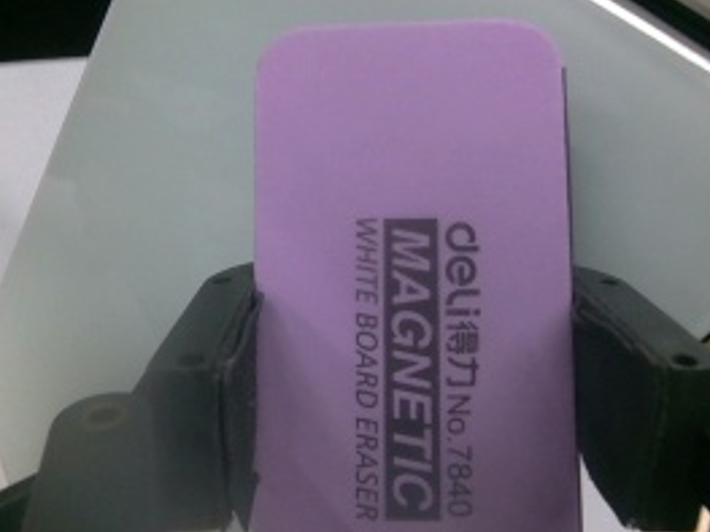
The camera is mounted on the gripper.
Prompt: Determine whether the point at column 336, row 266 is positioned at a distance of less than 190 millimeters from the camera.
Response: yes

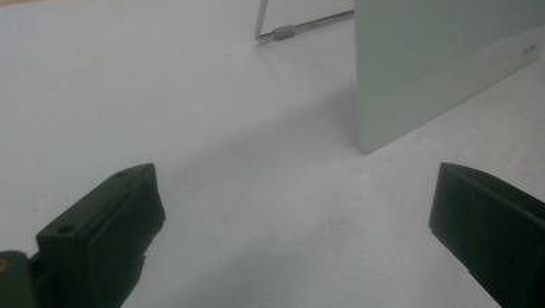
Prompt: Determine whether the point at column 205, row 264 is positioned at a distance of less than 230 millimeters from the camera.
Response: yes

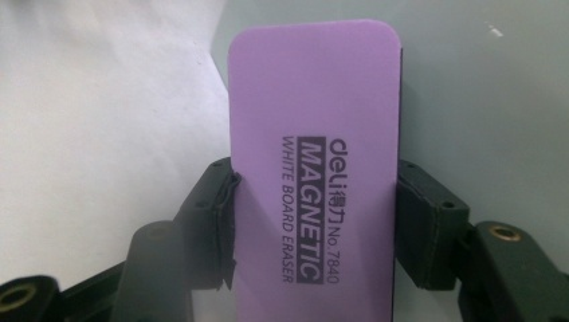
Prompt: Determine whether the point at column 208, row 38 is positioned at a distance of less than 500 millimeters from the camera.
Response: yes

